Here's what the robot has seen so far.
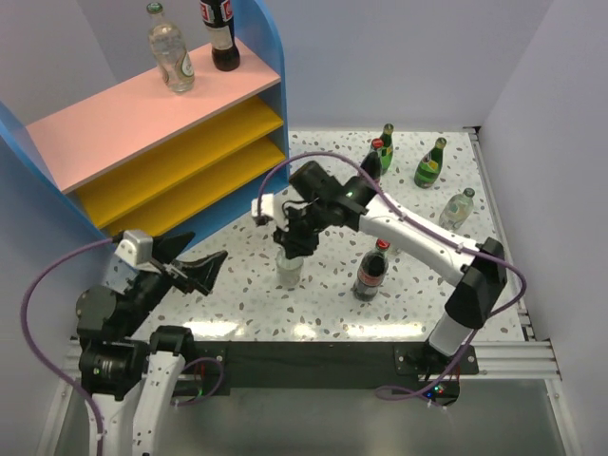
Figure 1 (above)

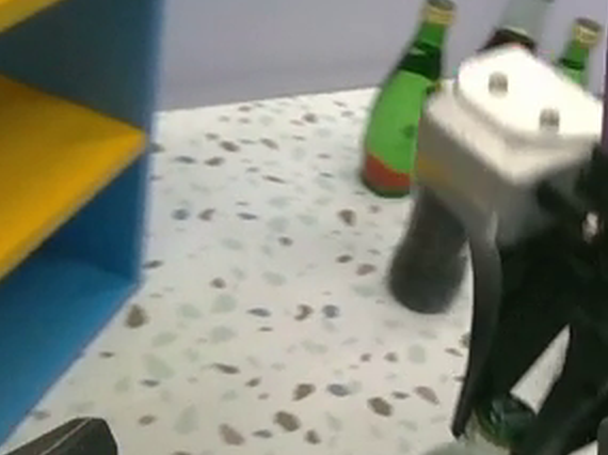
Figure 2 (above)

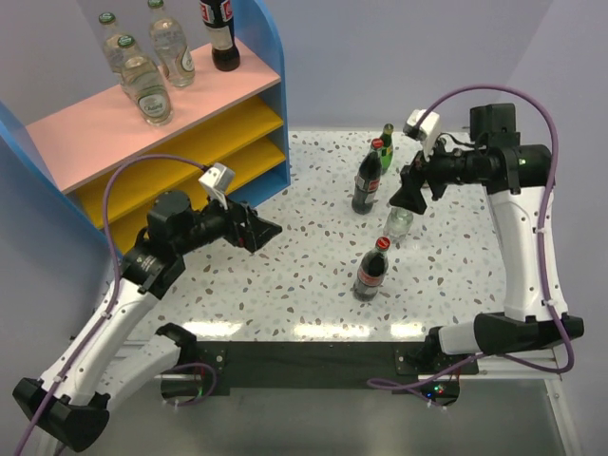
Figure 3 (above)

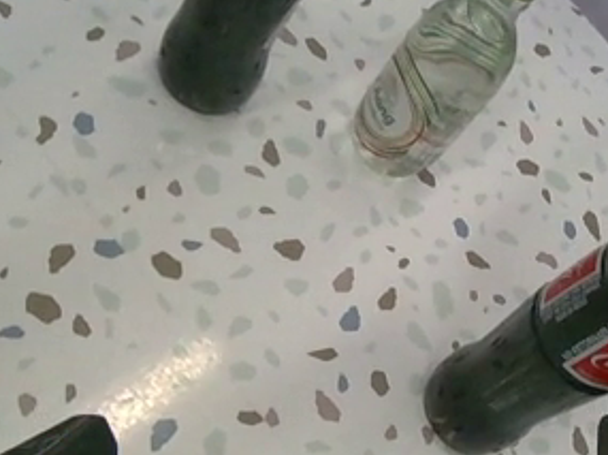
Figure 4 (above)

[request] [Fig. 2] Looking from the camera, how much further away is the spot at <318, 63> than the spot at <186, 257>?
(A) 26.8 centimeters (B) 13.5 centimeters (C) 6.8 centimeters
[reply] (A)
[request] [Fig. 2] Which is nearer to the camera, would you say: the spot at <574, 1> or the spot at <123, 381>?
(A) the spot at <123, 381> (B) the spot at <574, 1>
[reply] (A)
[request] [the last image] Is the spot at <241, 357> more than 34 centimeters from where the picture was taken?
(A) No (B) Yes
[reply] (B)
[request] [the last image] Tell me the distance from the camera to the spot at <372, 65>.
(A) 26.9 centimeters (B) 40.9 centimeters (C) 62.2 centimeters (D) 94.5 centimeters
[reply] (C)
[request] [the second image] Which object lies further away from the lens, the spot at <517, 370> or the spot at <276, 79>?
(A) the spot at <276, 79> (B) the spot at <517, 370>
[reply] (A)
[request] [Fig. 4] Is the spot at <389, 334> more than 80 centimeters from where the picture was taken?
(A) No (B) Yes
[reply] (A)
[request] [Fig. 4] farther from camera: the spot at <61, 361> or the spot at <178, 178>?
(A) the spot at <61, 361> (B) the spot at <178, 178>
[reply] (B)
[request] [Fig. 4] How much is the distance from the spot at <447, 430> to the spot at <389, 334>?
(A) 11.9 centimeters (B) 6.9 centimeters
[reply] (B)
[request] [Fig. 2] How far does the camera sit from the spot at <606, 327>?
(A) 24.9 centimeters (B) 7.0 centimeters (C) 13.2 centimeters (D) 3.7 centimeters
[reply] (A)
